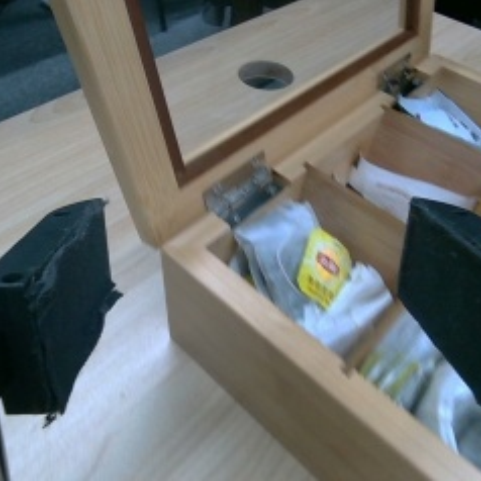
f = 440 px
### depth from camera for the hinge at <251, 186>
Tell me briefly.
From where the picture was taken, the hinge at <251, 186> is about 19.4 cm away.

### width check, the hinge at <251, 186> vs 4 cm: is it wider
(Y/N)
N

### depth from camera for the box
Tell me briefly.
Looking through the camera, the box is about 20.9 cm away.

